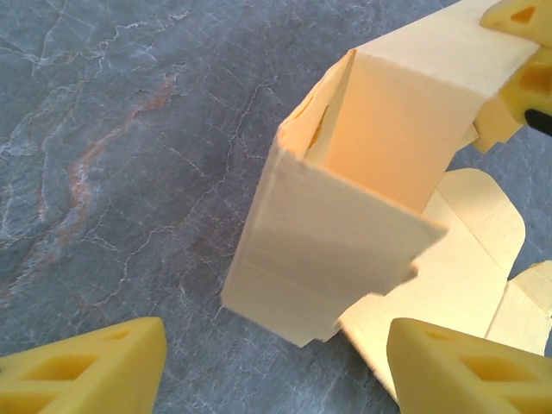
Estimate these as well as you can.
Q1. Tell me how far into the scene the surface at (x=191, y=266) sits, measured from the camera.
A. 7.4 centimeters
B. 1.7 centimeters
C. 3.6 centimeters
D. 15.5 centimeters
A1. D

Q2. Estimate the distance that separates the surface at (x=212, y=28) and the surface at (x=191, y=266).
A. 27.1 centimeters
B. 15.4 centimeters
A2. B

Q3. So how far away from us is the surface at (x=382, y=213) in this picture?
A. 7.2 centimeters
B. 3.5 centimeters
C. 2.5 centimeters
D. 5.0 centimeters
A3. A

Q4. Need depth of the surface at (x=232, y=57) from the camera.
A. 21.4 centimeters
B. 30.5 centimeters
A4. A

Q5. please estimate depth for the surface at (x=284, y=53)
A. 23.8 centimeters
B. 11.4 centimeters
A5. A

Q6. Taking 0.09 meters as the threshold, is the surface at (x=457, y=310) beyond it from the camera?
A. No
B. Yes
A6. B

